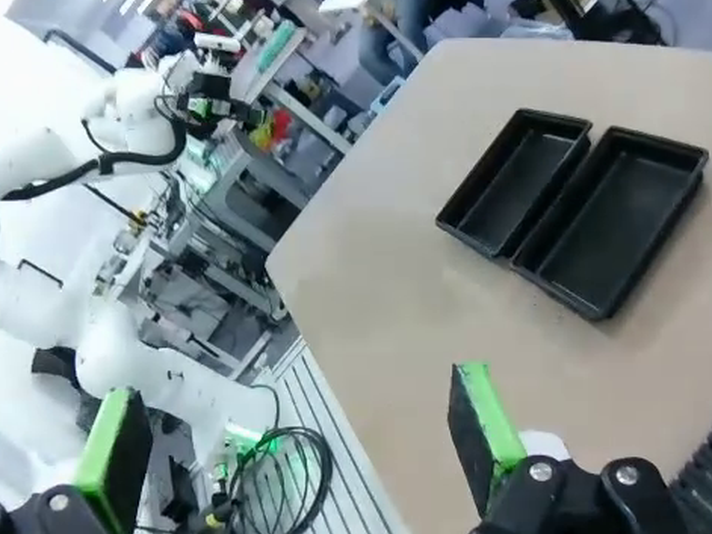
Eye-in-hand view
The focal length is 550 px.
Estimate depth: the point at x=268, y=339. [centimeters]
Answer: 296.6 cm
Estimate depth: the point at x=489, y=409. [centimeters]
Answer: 11.9 cm
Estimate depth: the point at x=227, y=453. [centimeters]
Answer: 97.6 cm
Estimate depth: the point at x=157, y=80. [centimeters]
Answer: 84.8 cm
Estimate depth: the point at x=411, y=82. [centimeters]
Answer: 105.5 cm
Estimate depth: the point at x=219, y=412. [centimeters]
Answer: 97.4 cm
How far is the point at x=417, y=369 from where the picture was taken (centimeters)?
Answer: 61.2 cm
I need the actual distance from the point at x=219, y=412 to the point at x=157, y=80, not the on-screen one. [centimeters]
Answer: 60.6 cm
